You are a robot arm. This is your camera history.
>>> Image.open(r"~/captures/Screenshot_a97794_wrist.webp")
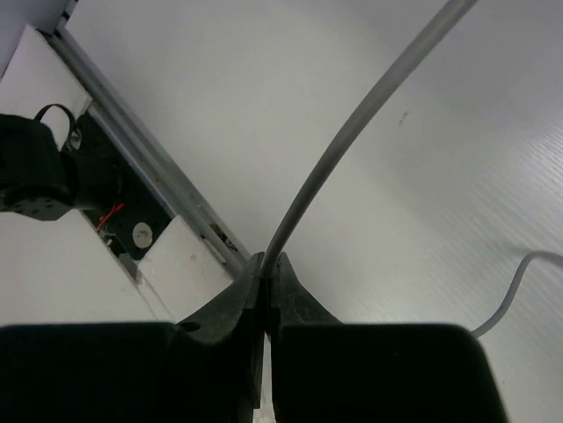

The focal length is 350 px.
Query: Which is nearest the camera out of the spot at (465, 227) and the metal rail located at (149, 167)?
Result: The spot at (465, 227).
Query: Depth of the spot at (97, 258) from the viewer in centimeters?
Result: Approximately 44.9 centimeters.
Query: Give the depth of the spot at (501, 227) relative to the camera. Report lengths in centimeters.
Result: Approximately 24.1 centimeters.
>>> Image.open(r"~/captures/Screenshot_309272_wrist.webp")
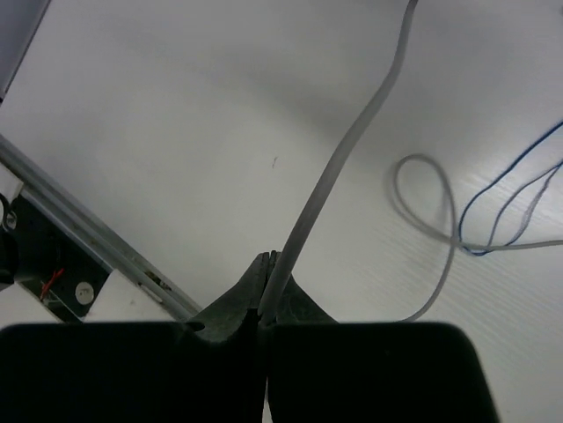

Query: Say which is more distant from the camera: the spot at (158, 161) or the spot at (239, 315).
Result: The spot at (158, 161).
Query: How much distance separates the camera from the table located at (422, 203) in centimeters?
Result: Approximately 33.1 centimeters.
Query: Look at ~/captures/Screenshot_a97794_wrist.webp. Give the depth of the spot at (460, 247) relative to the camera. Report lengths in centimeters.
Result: Approximately 25.4 centimeters.
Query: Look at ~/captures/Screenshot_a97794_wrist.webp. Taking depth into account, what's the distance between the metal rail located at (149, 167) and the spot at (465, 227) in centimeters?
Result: Approximately 33.0 centimeters.
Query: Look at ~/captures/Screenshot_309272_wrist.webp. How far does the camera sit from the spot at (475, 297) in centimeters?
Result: Approximately 31.5 centimeters.
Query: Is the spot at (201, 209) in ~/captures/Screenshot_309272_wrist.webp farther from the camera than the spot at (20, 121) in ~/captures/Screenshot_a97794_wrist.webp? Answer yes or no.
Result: Yes.
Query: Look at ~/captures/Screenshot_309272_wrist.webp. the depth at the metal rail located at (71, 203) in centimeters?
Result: Approximately 46.9 centimeters.
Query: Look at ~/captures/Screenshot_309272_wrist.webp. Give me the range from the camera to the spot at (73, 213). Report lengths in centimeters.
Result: Approximately 46.8 centimeters.
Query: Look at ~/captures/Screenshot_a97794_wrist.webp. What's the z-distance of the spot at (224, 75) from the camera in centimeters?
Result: Approximately 34.7 centimeters.
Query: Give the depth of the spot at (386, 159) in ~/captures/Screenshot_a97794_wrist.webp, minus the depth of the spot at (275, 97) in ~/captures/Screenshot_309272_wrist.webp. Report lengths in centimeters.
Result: -10.4 centimeters.
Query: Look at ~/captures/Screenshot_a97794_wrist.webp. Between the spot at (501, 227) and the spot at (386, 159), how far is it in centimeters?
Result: Approximately 9.5 centimeters.
